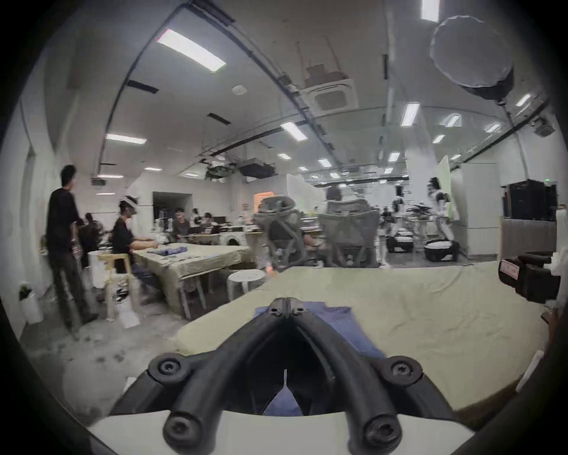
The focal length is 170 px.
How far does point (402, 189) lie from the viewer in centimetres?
328.4

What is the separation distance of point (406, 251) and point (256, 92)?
6187 mm

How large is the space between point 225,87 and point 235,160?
12.966ft

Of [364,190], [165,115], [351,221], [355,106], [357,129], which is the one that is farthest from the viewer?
[364,190]

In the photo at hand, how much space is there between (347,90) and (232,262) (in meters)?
3.477

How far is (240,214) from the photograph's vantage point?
8.027 m

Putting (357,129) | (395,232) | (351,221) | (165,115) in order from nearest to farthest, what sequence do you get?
(351,221) → (395,232) → (165,115) → (357,129)

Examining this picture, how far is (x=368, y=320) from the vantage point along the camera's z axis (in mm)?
562

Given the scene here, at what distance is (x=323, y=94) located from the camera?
2487 mm

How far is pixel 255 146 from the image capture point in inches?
314.31

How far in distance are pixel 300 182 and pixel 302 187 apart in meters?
0.330

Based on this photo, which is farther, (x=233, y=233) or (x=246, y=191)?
(x=246, y=191)

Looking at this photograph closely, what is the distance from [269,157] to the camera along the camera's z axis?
8.659 metres

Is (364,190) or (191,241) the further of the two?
(364,190)

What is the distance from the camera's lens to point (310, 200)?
891.3 centimetres

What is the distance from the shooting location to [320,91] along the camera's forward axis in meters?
2.407

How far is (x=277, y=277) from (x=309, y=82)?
3363mm

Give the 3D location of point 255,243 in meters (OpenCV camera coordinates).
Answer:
(-0.468, 0.246, 2.666)

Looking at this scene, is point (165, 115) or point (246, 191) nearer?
point (165, 115)

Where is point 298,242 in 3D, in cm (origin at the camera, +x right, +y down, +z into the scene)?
(15.1, 15.3, 177.2)

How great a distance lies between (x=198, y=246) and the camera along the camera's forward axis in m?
2.503

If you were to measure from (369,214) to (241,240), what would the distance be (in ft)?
6.953

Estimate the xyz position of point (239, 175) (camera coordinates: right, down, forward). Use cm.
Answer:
(-221.6, -257.5, 788.5)
